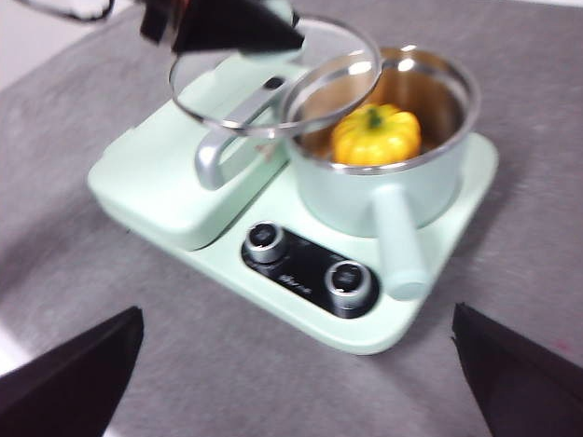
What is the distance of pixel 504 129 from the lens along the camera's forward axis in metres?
0.49

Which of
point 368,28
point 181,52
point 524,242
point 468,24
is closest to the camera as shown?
point 181,52

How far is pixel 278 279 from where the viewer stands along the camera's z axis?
1.152 feet

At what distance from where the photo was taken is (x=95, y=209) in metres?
0.53

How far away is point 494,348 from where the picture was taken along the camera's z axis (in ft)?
0.32

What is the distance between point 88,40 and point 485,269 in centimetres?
82.1

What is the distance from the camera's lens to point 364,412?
32.9cm

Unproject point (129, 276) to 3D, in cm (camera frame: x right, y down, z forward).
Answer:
(-17.4, 6.2, 45.4)

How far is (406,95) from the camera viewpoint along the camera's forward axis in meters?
0.39

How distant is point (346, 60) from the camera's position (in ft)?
1.20

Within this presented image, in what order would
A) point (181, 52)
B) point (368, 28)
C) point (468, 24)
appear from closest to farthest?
point (181, 52) < point (468, 24) < point (368, 28)

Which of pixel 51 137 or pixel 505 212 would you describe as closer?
pixel 505 212

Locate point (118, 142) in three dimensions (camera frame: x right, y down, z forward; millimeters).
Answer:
(-186, -83, 458)

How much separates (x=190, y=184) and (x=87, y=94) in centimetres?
42.8

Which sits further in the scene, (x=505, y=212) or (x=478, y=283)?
(x=505, y=212)

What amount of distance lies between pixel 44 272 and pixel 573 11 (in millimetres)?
791

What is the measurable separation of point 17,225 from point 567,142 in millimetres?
657

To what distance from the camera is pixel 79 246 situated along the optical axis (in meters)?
0.49

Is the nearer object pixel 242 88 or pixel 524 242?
pixel 524 242

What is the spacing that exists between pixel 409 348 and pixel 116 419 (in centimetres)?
25.5

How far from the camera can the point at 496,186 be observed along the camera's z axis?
0.44m

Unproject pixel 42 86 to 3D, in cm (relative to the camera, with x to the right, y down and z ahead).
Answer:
(-43.5, -23.2, 74.5)

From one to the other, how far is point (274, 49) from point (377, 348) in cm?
23.9
